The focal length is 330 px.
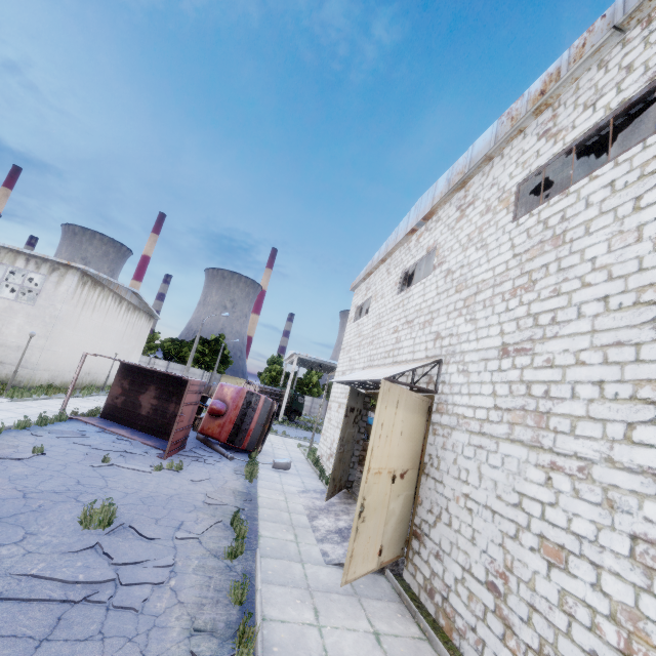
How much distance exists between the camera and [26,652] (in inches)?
149

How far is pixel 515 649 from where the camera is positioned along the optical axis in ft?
15.5

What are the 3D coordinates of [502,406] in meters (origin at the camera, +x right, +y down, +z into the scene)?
(3.33, 1.49, 6.25)

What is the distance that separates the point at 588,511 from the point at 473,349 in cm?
386

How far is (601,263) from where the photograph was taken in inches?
200

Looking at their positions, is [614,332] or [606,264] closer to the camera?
[614,332]

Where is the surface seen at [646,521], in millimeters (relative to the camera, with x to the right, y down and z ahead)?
(3578, 2172, 3688)

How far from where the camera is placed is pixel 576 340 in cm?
513

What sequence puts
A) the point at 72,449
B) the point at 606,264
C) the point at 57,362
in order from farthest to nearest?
the point at 57,362 → the point at 72,449 → the point at 606,264

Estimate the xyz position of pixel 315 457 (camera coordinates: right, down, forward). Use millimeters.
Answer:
(-761, 7702, 19484)

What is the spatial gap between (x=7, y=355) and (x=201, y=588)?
21.8 metres

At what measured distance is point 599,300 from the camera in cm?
495

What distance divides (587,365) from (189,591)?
7304 millimetres

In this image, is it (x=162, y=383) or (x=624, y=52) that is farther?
(x=162, y=383)

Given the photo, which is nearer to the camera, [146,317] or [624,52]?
[624,52]

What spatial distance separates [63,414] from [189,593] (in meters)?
12.9

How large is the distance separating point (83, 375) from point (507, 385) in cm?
2933

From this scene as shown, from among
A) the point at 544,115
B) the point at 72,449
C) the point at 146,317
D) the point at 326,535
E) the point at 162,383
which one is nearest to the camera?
the point at 544,115

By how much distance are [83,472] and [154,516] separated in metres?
3.33

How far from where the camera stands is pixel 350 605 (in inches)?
245

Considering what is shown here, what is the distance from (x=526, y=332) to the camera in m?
6.18

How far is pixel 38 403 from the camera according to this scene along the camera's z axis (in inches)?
669

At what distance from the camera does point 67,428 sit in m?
13.5
